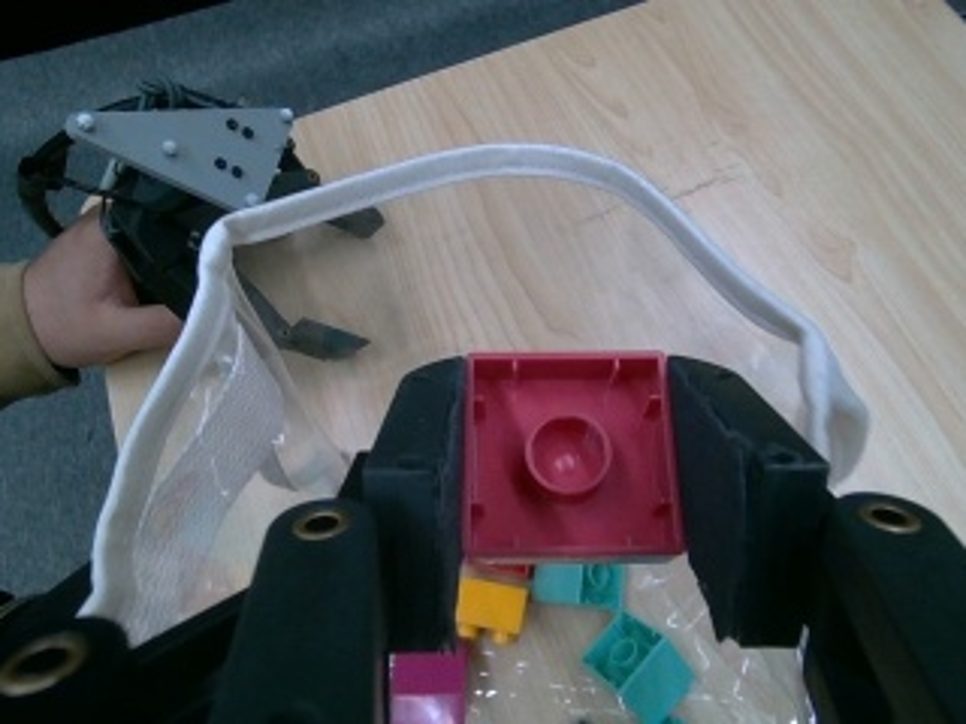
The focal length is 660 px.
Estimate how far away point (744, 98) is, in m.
0.430
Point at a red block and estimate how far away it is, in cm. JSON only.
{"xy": [569, 429], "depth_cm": 9.4}
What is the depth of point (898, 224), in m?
0.387
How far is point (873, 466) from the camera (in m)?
0.332
